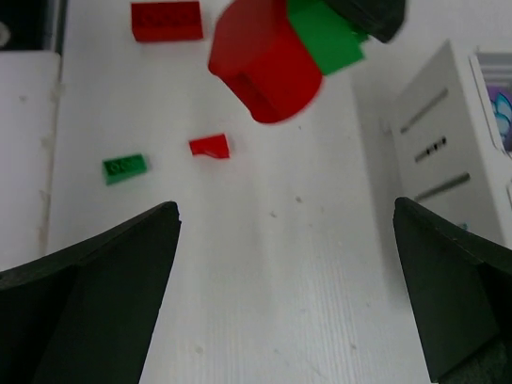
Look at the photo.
How far should you strafe to line up with the green brick at pixel (122, 168)? Roughly is fine. Reply in plain English. -> With respect to the gripper tips, the lateral displacement of the green brick at pixel (122, 168) is 140 millimetres to the left.
Along the direction of approach, how far does the green brick at pixel (122, 168) lie ahead of the tips? Roughly is fine. Reply in plain English. -> Measured along the approach axis, the fingertips are short of the green brick at pixel (122, 168) by 111 millimetres.
